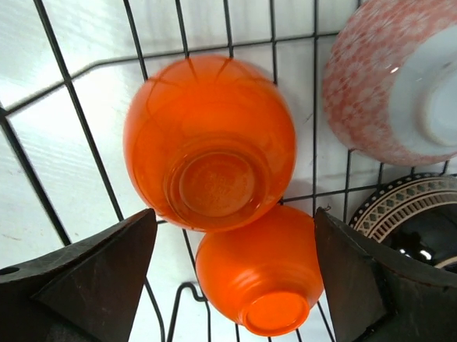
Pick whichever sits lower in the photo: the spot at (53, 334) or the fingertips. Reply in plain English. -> The spot at (53, 334) is lower in the photo.
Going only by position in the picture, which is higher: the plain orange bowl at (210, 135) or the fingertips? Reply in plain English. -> The plain orange bowl at (210, 135) is higher in the picture.
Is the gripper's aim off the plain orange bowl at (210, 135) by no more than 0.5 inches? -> No
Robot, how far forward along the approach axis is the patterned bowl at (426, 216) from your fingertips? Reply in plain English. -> 1.4 inches.
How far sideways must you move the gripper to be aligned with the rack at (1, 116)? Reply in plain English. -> Around 6.3 inches left.
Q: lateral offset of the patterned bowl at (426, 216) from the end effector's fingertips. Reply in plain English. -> Approximately 5.2 inches right.
